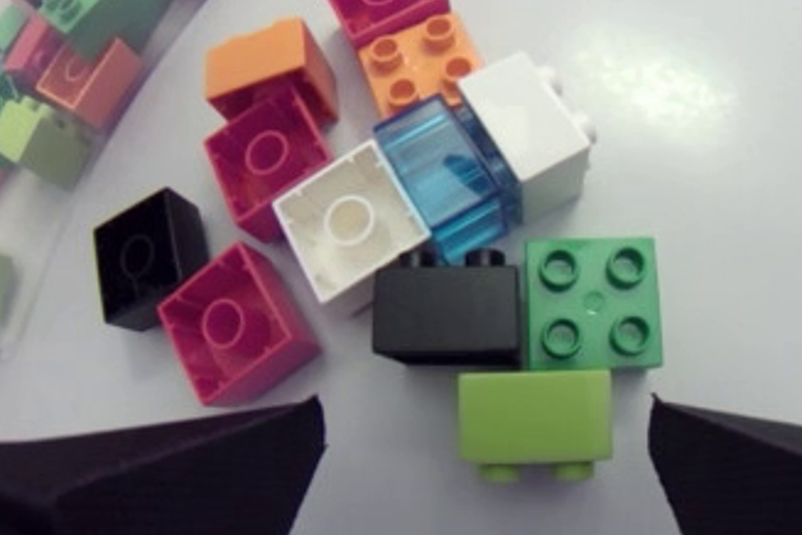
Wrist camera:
Going by the photo, to move the white brick at pixel (351, 222) to where the lime brick at pixel (538, 420) is, would you go right or left? Right.
Which is it in the photo: is the white brick at pixel (351, 222) to the left or to the right of the green brick at pixel (587, 300)? Left.
Is the measured width of the lime brick at pixel (538, 420) above 41 millimetres? No.
Which way along the image's horizontal axis does the green brick at pixel (587, 300) need to go to meet the black brick at pixel (447, 312)? Reply with left or right. Left.
In the camera image, is the lime brick at pixel (538, 420) up or down from the green brick at pixel (587, 300)? Down.
Starting from the black brick at pixel (447, 312), which way in the image do you go to reach the lime brick at pixel (538, 420): up or down? Down.
